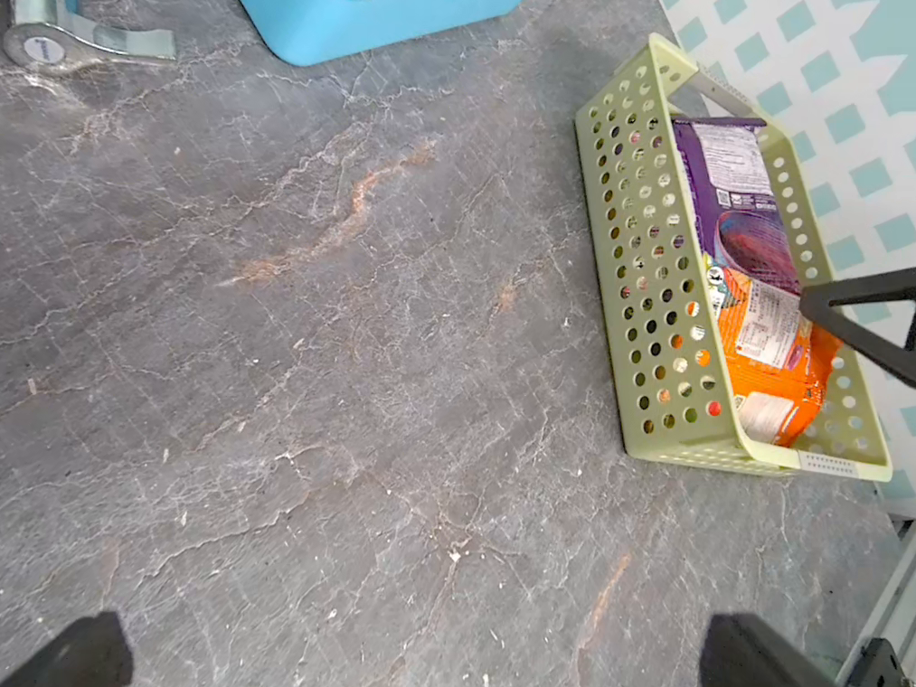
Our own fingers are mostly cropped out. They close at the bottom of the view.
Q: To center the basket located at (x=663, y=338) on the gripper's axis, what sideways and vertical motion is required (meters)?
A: Move 0.167 meters to the right and 0.102 meters down.
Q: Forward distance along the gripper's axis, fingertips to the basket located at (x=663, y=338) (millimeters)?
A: Still 278 millimeters.
